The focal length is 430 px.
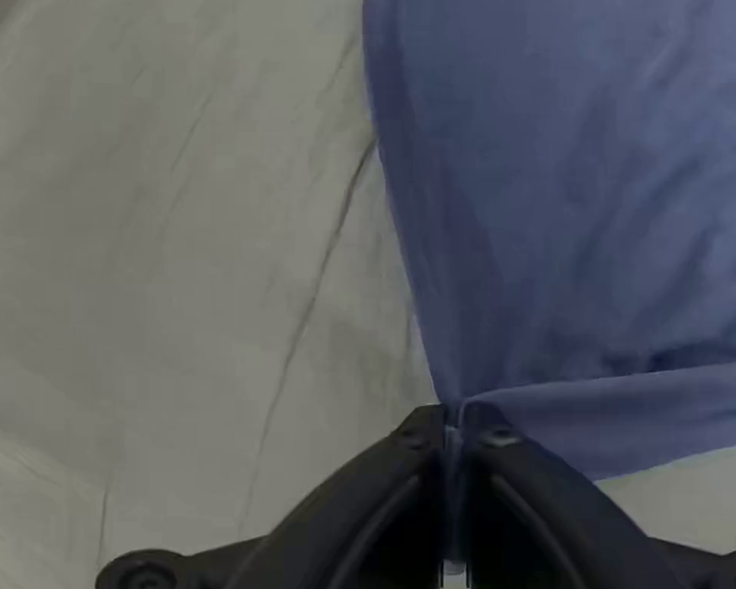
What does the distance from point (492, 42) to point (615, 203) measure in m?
0.11

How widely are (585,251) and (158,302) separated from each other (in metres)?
0.18

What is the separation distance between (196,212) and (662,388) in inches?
8.45

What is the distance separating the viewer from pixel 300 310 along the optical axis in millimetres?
166

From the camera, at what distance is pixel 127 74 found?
7.65 inches

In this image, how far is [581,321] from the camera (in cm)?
16.6

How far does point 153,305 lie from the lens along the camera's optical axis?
16.8 cm

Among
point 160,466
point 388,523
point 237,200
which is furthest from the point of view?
point 237,200

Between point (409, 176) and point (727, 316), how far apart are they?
0.17 m

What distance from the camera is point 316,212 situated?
17.4cm

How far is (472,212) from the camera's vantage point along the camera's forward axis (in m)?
0.17

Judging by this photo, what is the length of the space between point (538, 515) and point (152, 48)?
10.37 inches

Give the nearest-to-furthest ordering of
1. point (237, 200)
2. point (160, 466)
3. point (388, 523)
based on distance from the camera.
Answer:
point (388, 523)
point (160, 466)
point (237, 200)

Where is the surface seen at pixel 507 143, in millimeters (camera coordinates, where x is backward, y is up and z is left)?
(-180, 68, -62)

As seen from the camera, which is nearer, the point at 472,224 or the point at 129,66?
the point at 472,224

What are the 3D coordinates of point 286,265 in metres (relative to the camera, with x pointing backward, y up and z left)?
(-0.170, 0.011, 0.032)

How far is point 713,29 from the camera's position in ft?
0.66

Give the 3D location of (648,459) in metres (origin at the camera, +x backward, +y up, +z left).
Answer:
(-0.164, -0.082, -0.124)

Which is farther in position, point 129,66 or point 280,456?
point 129,66

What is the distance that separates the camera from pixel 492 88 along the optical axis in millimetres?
187

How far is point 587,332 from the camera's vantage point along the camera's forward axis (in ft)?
0.54

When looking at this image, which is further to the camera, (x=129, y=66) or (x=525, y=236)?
(x=129, y=66)

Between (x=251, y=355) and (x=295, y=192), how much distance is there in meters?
0.07
